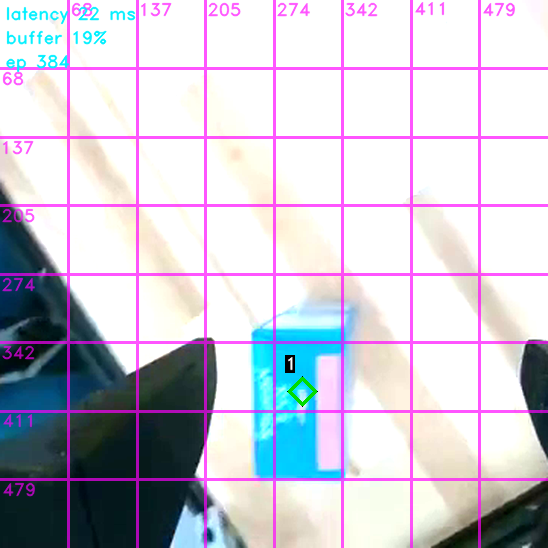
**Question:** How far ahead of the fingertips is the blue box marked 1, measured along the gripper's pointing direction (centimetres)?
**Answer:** Approx. 9.4 cm.

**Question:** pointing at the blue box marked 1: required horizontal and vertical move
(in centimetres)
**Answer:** Left by 2.2 cm, down by 7.0 cm.

